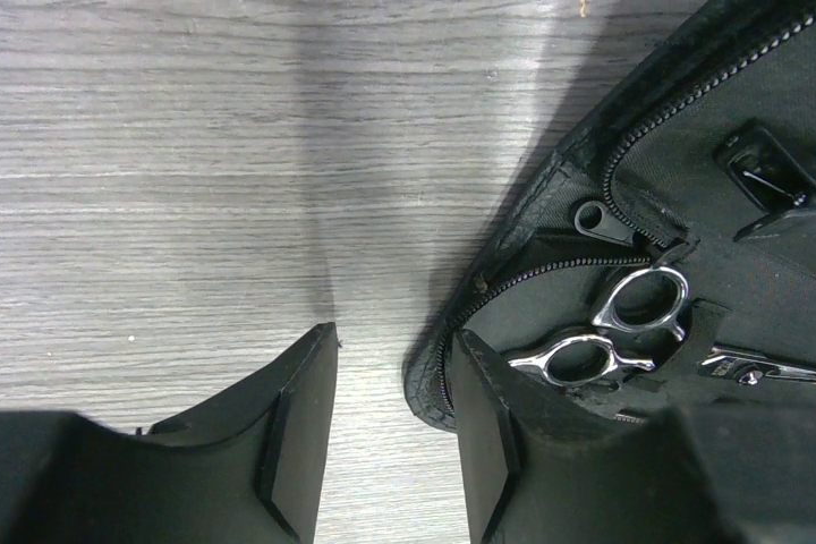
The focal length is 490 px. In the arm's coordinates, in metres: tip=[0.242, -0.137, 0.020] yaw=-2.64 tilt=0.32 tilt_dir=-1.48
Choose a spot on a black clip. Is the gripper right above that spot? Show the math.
Black clip: at (801, 187)
Spot straight below the gripper: (386, 317)
Error right in the image ≈ 0.089 m
Error up in the image ≈ 0.055 m
Image right, in the arm's axes = (cos(yaw), sin(yaw)) = (cos(-2.64), sin(-2.64)) = (-0.877, -0.481)
Image up, in the arm's axes = (-sin(yaw), cos(yaw)) = (0.481, -0.877)
Move = error right × image right + error up × image up = 0.089 × (-0.877, -0.481) + 0.055 × (0.481, -0.877) = (-0.052, -0.091) m
Goal = tip + move = (0.242, -0.137) + (-0.052, -0.091) = (0.190, -0.228) m
Length of the move = √((-0.052)² + (-0.091)²) = 0.105 m
Lined up (within 0.02 m)? 0.105 ≥ 0.02, so no
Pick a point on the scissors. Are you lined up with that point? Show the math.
Scissors: at (609, 320)
Spot straight below the gripper: (386, 317)
Error right in the image ≈ 0.063 m
Error up in the image ≈ 0.007 m
Image right, in the arm's axes = (cos(yaw), sin(yaw)) = (cos(-2.64), sin(-2.64)) = (-0.877, -0.481)
Image up, in the arm's axes = (-sin(yaw), cos(yaw)) = (0.481, -0.877)
Move = error right × image right + error up × image up = 0.063 × (-0.877, -0.481) + 0.007 × (0.481, -0.877) = (-0.052, -0.036) m
Goal = tip + move = (0.242, -0.137) + (-0.052, -0.036) = (0.190, -0.173) m
Length of the move = √((-0.052)² + (-0.036)²) = 0.063 m
Lined up (within 0.02 m)? 0.063 ≥ 0.02, so no
